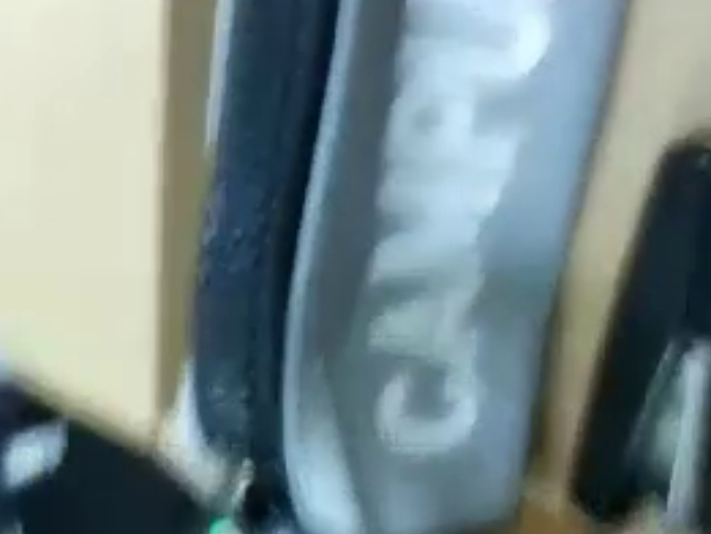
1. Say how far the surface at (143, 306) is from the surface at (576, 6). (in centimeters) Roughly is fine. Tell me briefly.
Estimated: 16 centimetres.
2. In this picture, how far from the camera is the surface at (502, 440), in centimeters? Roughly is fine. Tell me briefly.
Somewhere near 28 centimetres.
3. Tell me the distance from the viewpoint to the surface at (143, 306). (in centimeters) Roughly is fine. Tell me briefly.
Roughly 30 centimetres.
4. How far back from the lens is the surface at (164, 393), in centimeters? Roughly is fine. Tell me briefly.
Approximately 32 centimetres.
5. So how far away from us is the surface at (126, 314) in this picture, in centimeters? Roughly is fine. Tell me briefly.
It's 30 centimetres away.
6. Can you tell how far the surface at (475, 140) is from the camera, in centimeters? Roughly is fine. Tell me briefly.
Approximately 25 centimetres.
